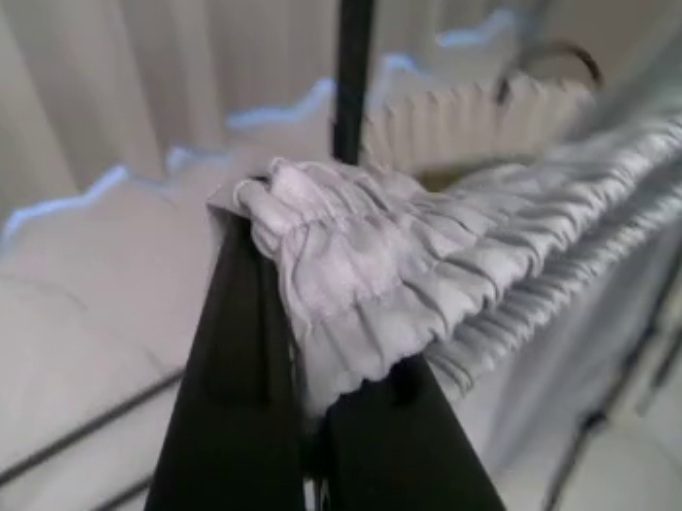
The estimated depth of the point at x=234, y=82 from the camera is 145 cm.
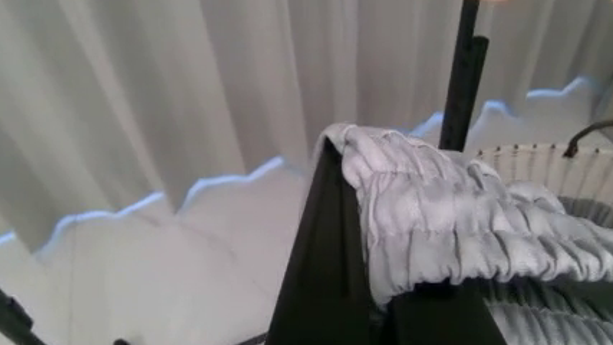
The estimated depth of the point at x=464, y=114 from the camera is 71 cm.
